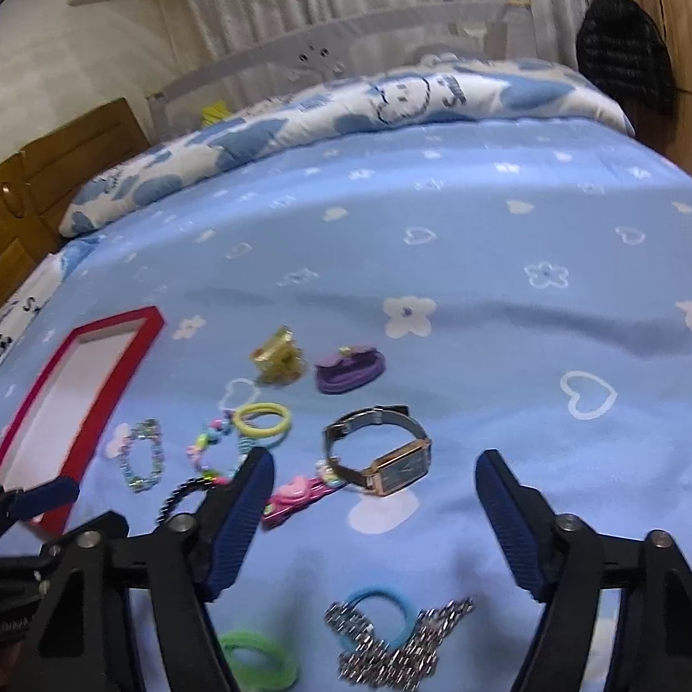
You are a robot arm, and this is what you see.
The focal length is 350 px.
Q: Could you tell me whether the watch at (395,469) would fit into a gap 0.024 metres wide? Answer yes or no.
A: no
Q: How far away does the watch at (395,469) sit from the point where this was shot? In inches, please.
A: around 6.9 inches
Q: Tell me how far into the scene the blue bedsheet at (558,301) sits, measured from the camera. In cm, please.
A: around 25.2 centimetres
